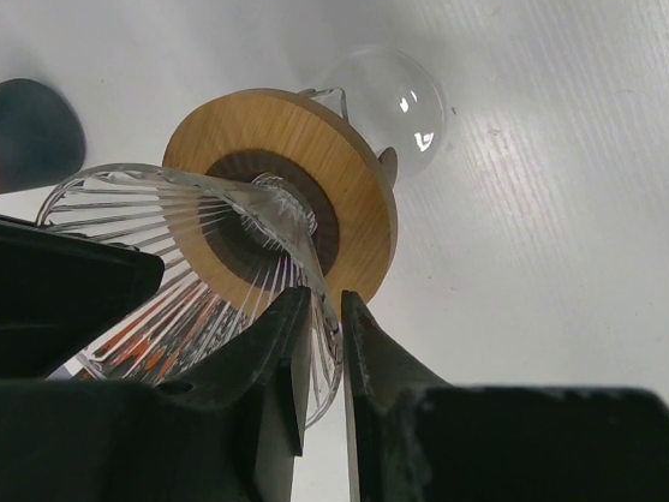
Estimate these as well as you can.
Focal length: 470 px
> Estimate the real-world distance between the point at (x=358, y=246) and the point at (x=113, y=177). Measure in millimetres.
94 millimetres
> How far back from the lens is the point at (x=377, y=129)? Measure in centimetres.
30.0 centimetres
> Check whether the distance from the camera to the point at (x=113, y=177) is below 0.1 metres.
no
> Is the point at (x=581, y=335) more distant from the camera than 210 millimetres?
yes
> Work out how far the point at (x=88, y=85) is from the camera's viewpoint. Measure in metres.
0.367 metres
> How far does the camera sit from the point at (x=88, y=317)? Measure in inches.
5.5 inches
